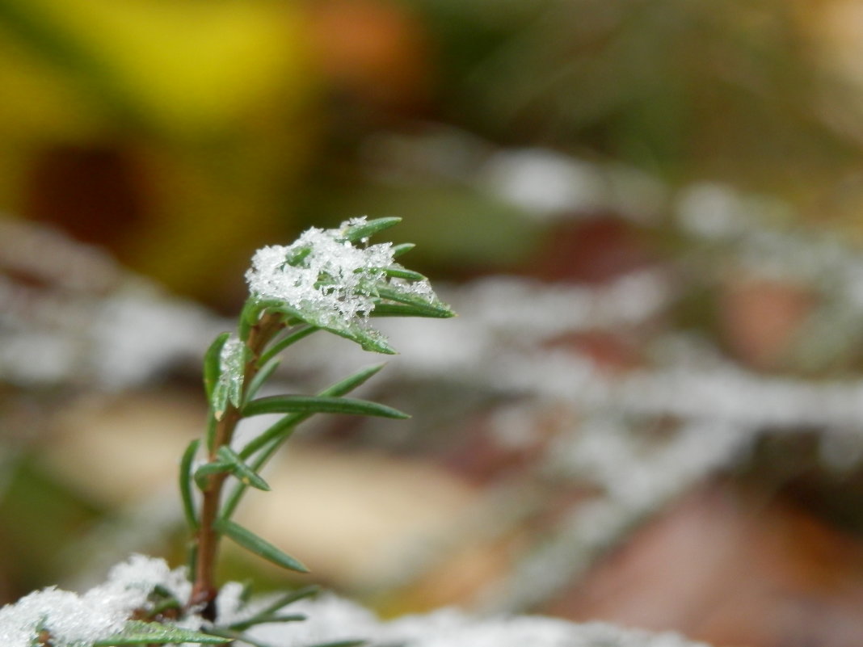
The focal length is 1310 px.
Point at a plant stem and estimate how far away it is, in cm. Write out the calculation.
Position in the image: (217, 480)
Edges: (194, 604), (262, 317)
Apparent size = √((262 - 194)² + (604 - 317)²) = 295 px
Real size ≈ 2.7 cm
Distance from the camera = focal length · real size / apparent size = 1310 · 2.7 / 295 = 12.0 cm
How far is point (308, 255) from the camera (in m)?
0.114
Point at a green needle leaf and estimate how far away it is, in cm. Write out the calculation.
Position in the image: (318, 405)
Edges: (248, 404), (408, 416)
Apparent size = √((408 - 248)² + (416 - 404)²) = 160 px
Real size ≈ 1.5 cm
Distance from the camera = focal length · real size / apparent size = 1310 · 1.5 / 160 = 12.3 cm
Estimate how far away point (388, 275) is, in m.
0.114
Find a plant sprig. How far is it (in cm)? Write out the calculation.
Position in the image: (255, 353)
Edges: (190, 608), (380, 218)
Apparent size = √((380 - 190)² + (608 - 218)²) = 434 px
Real size ≈ 3.8 cm
Distance from the camera = focal length · real size / apparent size = 1310 · 3.8 / 434 = 11.5 cm
